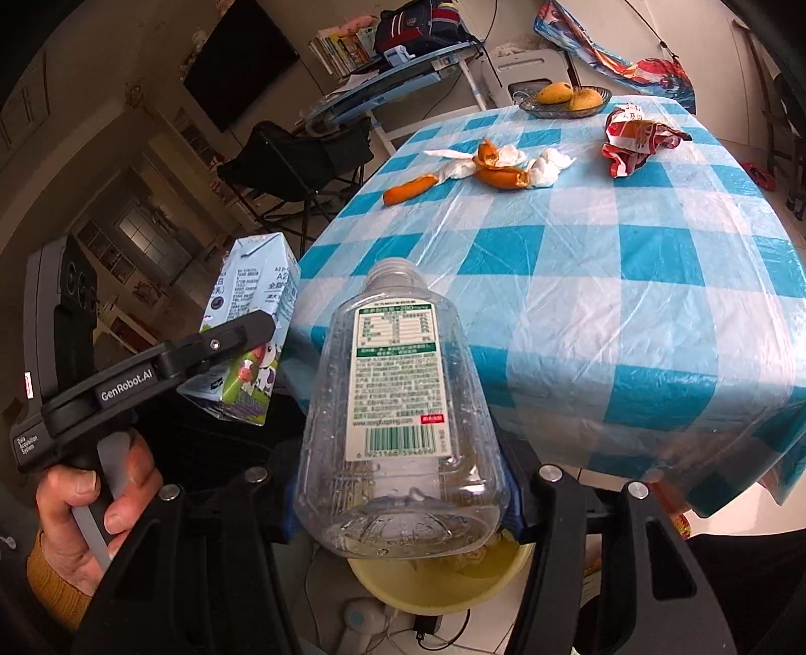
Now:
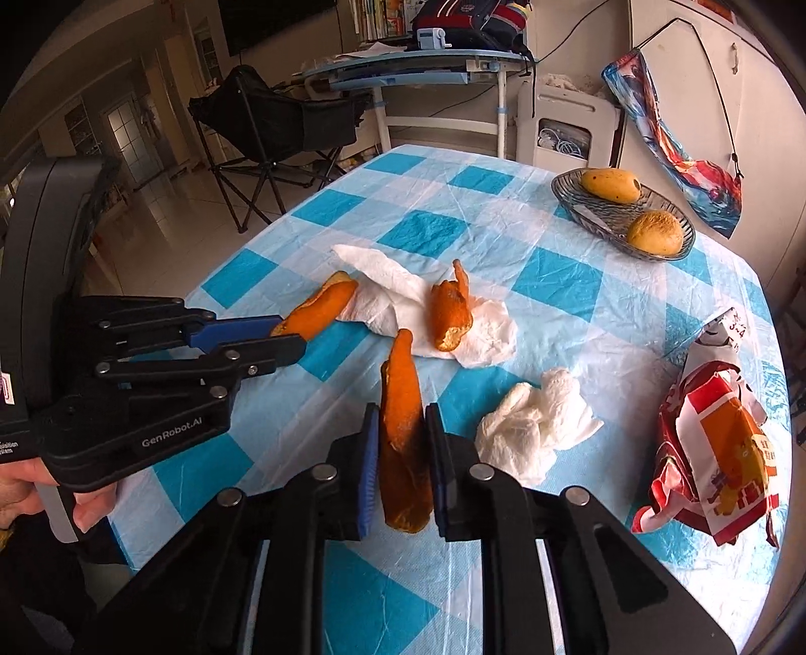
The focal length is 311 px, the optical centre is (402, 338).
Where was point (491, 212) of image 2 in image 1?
[493, 131]
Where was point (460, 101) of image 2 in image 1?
[441, 97]
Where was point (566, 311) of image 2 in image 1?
[546, 144]
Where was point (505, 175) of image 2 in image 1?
[493, 115]
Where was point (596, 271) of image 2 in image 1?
[557, 129]
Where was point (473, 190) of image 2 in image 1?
[478, 127]
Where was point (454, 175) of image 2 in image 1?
[464, 126]
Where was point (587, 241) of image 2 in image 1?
[549, 122]
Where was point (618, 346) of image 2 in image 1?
[578, 145]
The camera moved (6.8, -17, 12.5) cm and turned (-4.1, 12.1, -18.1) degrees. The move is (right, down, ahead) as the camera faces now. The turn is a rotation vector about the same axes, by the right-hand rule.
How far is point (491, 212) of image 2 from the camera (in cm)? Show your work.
In image 1: (493, 131)
Lens distortion: too large to triangulate
Estimated depth ~ 23.7 cm
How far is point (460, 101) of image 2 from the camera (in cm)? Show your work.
In image 1: (441, 97)
Lens distortion: too large to triangulate
Estimated depth ~ 104.1 cm
